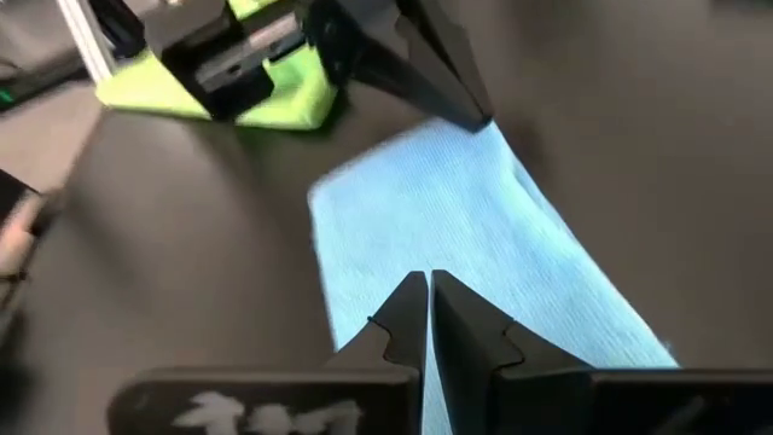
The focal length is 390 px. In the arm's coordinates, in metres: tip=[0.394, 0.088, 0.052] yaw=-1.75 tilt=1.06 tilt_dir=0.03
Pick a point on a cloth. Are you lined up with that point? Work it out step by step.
Cloth: pixel (436, 204)
Going straight down, the gripper lands at: (467, 354)
Offset right in the image ≈ -0.005 m
Offset up in the image ≈ 0.073 m
Image right, in the arm's axes = (cos(yaw), sin(yaw)) = (cos(-1.75), sin(-1.75)) = (-0.178, -0.984)
Image up, in the arm's axes = (-sin(yaw), cos(yaw)) = (0.984, -0.178)
Move = offset right * image right + offset up * image up = -0.005 * (-0.178, -0.984) + 0.073 * (0.984, -0.178) = (0.073, -0.008) m
New position = tip + move = (0.394, 0.088) + (0.073, -0.008) = (0.467, 0.080) m
Length of the move = sqrt(0.073^2 + (-0.008)^2) = 0.073 m
Lined up (within 0.02 m)? 0.073 >= 0.02, so no
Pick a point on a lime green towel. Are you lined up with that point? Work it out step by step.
Lime green towel: pixel (143, 90)
Going straight down, the gripper lands at: (467, 354)
Offset right in the image ≈ -0.265 m
Offset up in the image ≈ 0.267 m
Image right, in the arm's axes = (cos(yaw), sin(yaw)) = (cos(-1.75), sin(-1.75)) = (-0.178, -0.984)
Image up, in the arm's axes = (-sin(yaw), cos(yaw)) = (0.984, -0.178)
Move = offset right * image right + offset up * image up = -0.265 * (-0.178, -0.984) + 0.267 * (0.984, -0.178) = (0.310, 0.213) m
New position = tip + move = (0.394, 0.088) + (0.310, 0.213) = (0.704, 0.301) m
Length of the move = sqrt(0.310^2 + 0.213^2) = 0.376 m
Lined up (within 0.02 m)? 0.376 >= 0.02, so no
